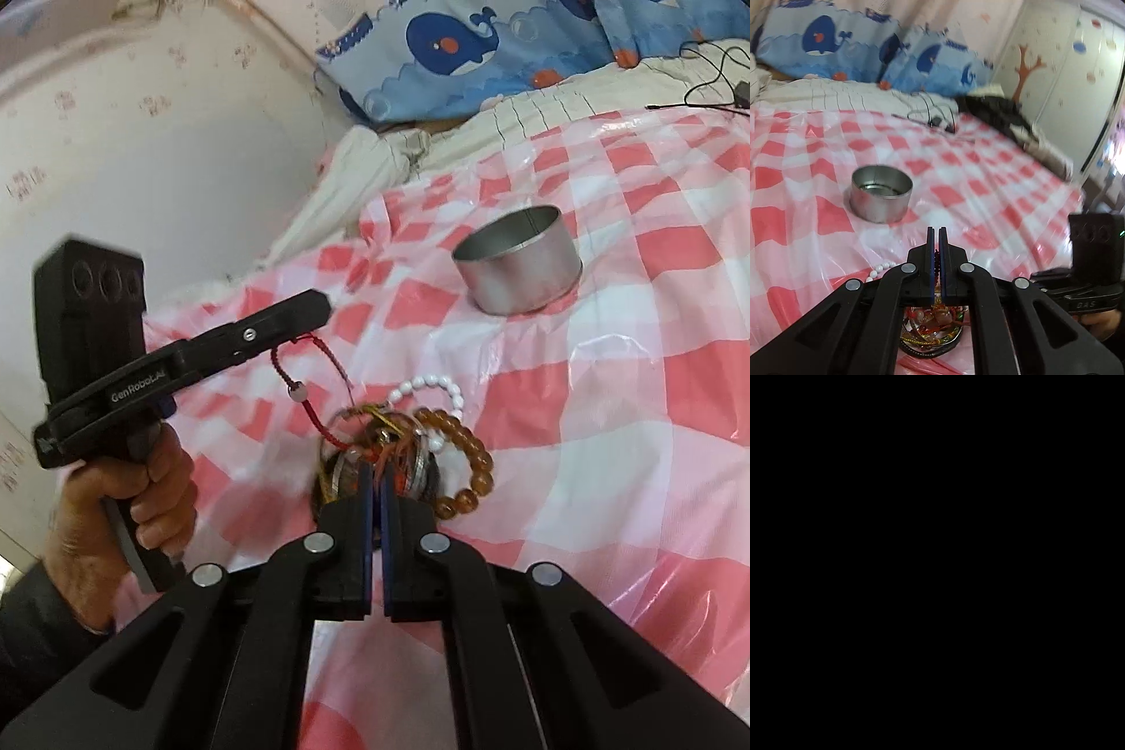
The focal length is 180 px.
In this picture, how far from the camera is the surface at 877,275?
~17.6cm
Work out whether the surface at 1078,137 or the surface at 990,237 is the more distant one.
the surface at 1078,137
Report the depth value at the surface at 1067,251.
~30.7cm
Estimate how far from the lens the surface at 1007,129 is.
~79.9cm
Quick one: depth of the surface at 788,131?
~30.6cm
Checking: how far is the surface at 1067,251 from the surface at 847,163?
~51.5cm
